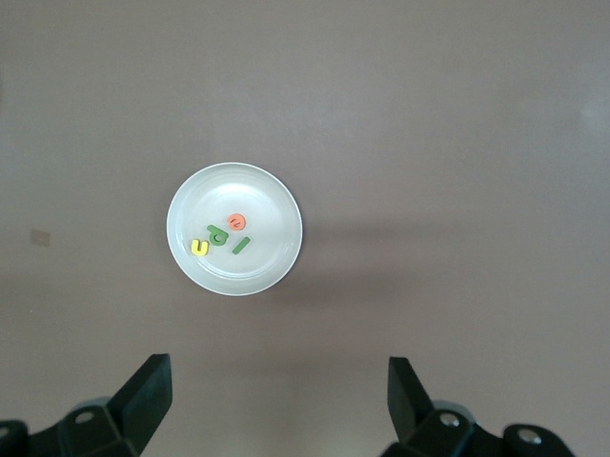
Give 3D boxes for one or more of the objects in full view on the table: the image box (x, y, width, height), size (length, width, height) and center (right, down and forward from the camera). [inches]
- white plate: [167, 163, 135, 133], [7.7, 7.6, 0.8], [-4.1, 0.1, 21.8] in

